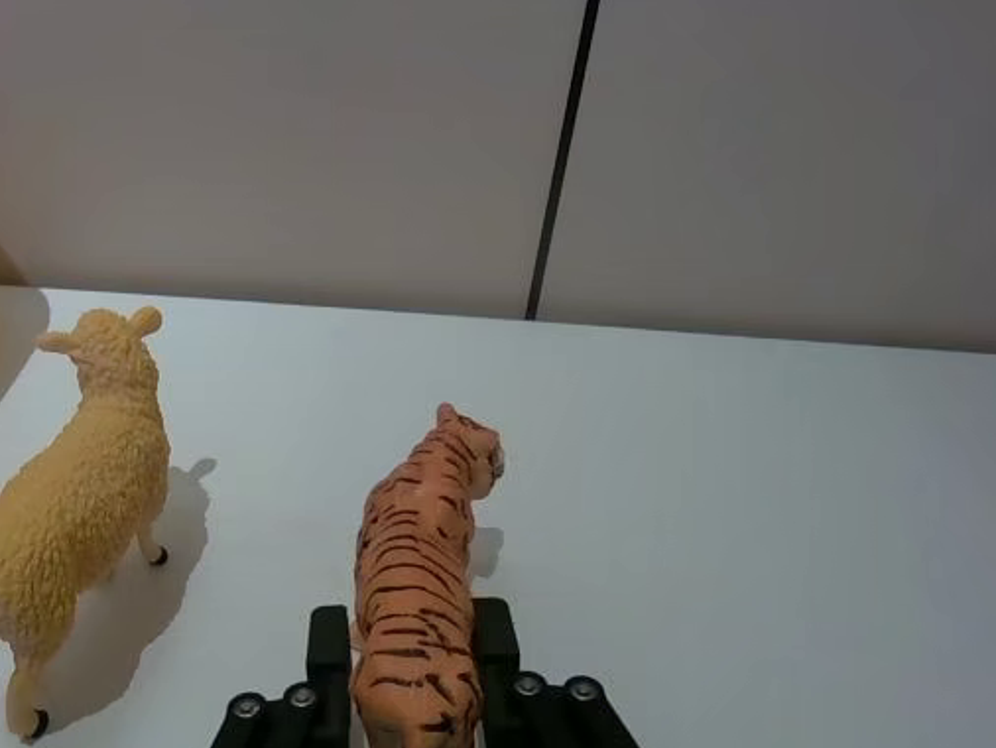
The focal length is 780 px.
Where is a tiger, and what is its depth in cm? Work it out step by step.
Location: (424, 563)
Endpoints: (354, 590), (471, 602)
Span in pixels = √((471 − 354)² + (602 − 590)²) = 118 px
True span ≈ 2.4 cm
Distance from the camera = focal length × true span / span in pixels = 780 × 2.4 / 118 = 15.9 cm
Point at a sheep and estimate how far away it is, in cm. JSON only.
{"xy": [69, 504], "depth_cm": 16.0}
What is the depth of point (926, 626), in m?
0.214
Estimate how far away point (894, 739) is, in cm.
18.9
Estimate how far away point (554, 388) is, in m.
0.280
